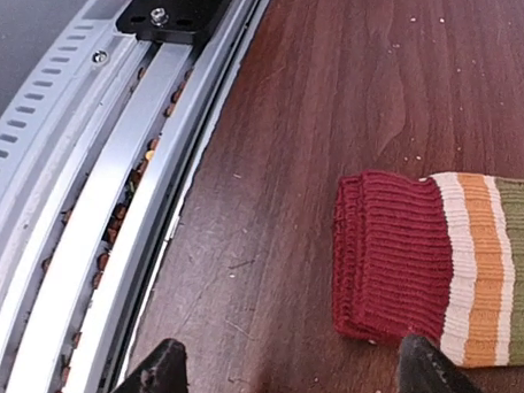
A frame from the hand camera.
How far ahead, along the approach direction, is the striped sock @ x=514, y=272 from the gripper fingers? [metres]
The striped sock @ x=514, y=272 is 0.050 m ahead.
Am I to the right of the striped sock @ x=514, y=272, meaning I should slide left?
No.
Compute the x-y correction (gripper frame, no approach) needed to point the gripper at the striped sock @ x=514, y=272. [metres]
Move the gripper 0.097 m to the right and 0.020 m down.
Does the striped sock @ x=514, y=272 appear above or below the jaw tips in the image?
In the image, the striped sock @ x=514, y=272 is above the jaw tips.
